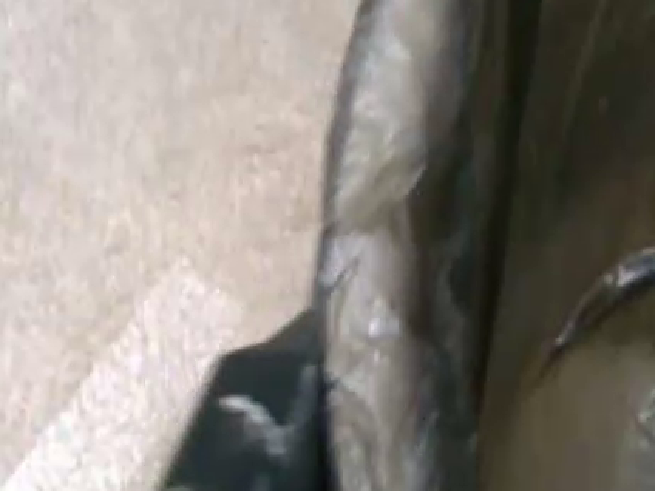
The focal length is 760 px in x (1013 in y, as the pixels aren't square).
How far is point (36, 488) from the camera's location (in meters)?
0.363

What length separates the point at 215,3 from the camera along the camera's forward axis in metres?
0.470

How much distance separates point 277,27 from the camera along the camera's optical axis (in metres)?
0.459

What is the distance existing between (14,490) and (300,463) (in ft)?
0.969

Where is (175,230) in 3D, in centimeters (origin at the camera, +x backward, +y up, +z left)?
(-41.2, 0.4, 7.6)

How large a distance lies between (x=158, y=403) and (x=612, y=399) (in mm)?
211

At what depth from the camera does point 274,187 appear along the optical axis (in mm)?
417

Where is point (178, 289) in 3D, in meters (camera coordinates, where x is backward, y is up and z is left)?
(-0.397, -0.018, 0.073)

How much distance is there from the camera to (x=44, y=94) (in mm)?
455

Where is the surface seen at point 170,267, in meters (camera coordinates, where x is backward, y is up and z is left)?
(-0.403, -0.010, 0.077)

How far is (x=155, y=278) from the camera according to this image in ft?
1.316

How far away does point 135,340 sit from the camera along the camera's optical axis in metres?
0.388

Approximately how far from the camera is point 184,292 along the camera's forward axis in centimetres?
39.7

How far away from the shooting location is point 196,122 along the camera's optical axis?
438 mm
